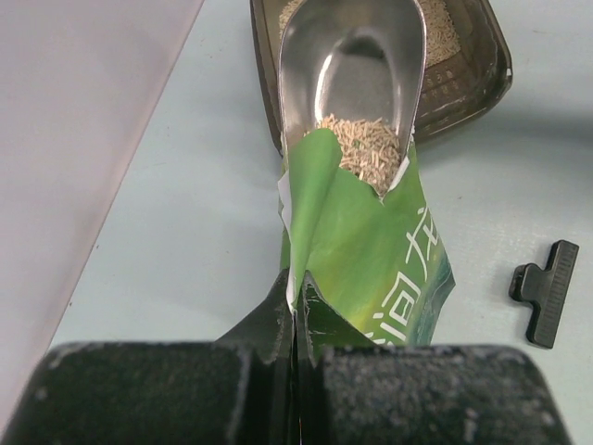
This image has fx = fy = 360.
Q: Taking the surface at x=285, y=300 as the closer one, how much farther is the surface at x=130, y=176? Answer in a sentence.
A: The range offset of the surface at x=130, y=176 beyond the surface at x=285, y=300 is 46.7 centimeters.
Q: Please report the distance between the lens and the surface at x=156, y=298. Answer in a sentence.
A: From where the picture was taken, the surface at x=156, y=298 is about 48.9 centimeters away.
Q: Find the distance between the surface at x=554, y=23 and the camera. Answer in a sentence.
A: The depth of the surface at x=554, y=23 is 41.3 centimeters.
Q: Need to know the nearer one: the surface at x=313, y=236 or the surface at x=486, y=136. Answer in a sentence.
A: Weighing the surface at x=313, y=236 against the surface at x=486, y=136 for camera distance, the nearer is the surface at x=313, y=236.
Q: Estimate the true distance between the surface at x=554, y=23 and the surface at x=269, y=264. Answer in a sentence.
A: The 3D distance between the surface at x=554, y=23 and the surface at x=269, y=264 comes to 43.4 centimeters.
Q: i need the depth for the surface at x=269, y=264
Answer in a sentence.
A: Looking through the camera, the surface at x=269, y=264 is about 44.6 centimeters away.
